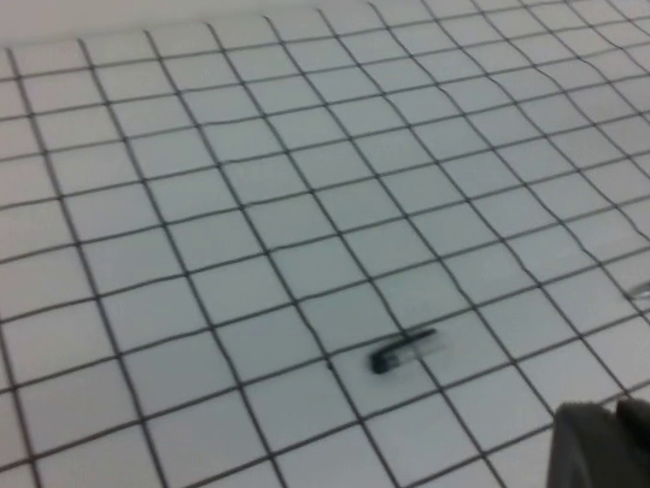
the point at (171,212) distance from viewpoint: 46 cm
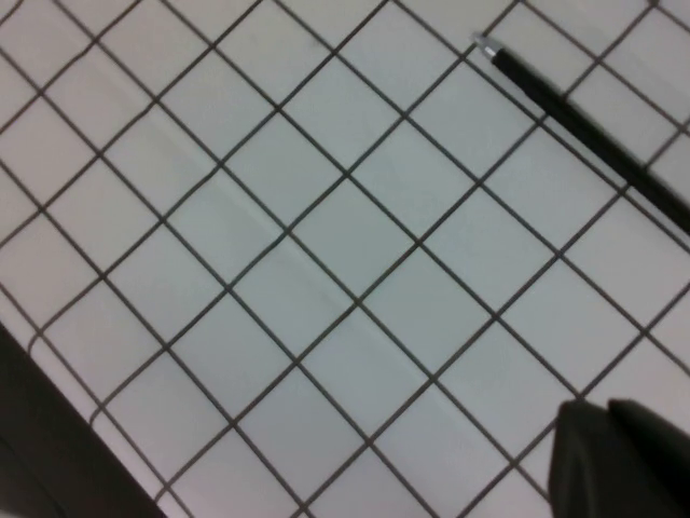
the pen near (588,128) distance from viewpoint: 30 cm
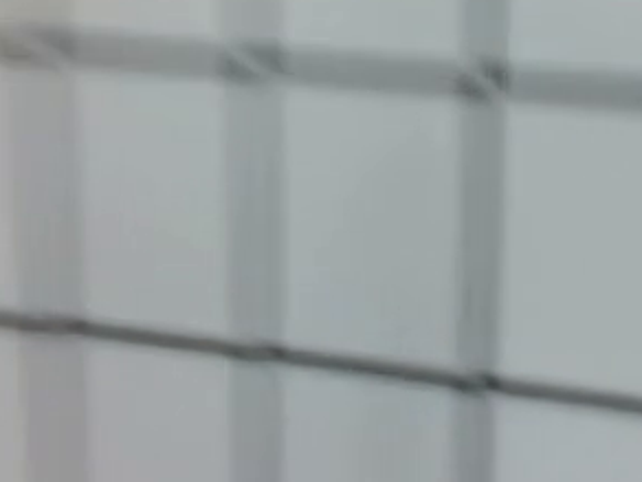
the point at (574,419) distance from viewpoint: 26 cm
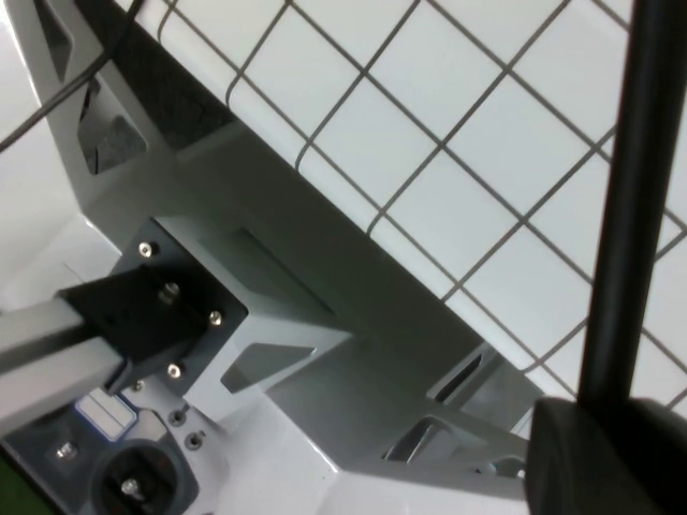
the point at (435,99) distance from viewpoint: 33 cm
